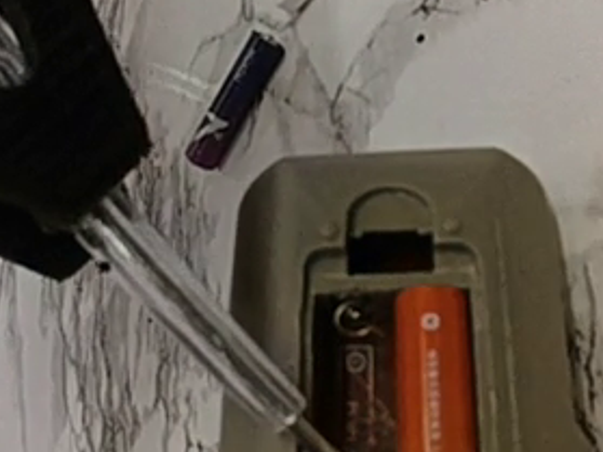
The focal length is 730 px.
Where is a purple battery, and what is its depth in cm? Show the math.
Position in the image: (258, 61)
Edges: (199, 167), (272, 37)
Apparent size = sqrt((272 - 199)^2 + (167 - 37)^2) = 149 px
Real size ≈ 4.4 cm
Distance = focal length * real size / apparent size = 730 * 4.4 / 149 = 21.6 cm
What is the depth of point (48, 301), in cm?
32.1
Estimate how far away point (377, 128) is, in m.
0.162
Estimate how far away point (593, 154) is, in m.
0.117
